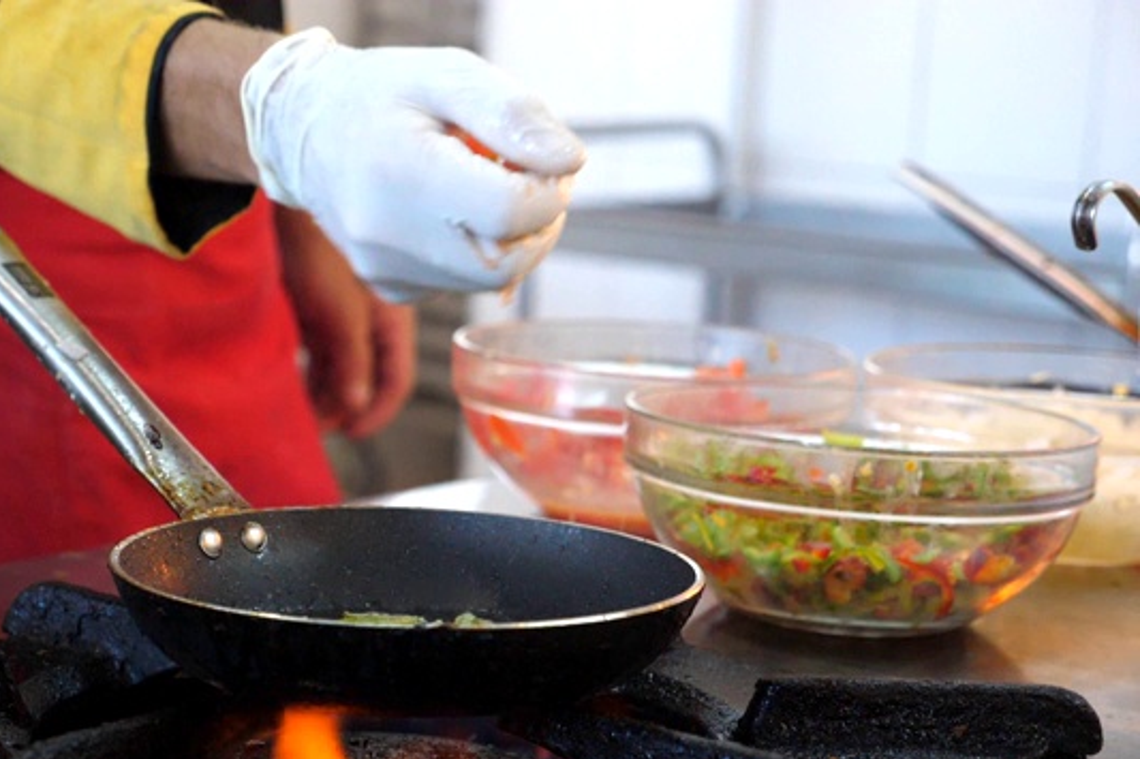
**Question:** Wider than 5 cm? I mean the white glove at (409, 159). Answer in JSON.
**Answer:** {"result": true}

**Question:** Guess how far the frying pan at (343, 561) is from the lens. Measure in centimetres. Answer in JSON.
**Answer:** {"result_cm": 109.9}

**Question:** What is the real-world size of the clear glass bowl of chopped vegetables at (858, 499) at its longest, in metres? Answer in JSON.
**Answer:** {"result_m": 0.194}

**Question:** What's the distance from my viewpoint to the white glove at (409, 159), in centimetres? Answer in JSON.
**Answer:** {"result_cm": 114.8}

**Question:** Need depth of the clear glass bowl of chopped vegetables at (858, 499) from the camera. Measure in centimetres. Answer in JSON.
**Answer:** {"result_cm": 118.5}

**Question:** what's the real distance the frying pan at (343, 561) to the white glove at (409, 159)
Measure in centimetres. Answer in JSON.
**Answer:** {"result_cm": 17.6}

